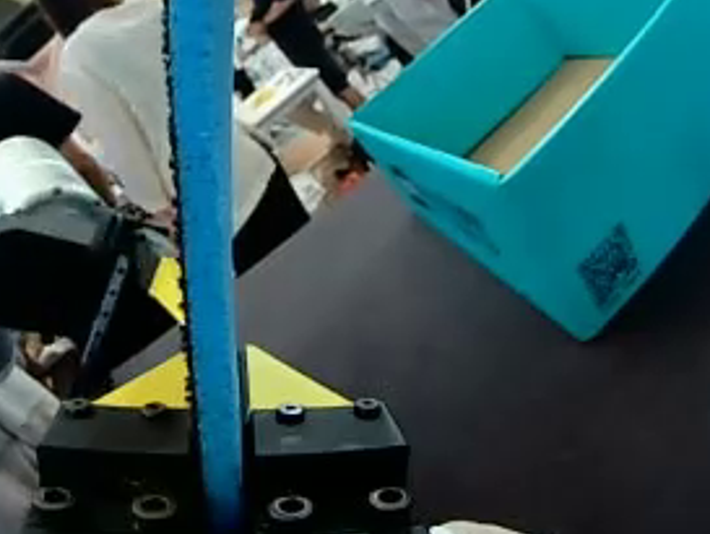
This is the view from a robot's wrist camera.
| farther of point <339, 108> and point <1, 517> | Point <339, 108> |
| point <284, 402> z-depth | 0.10 m |
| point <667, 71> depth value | 0.30 m |
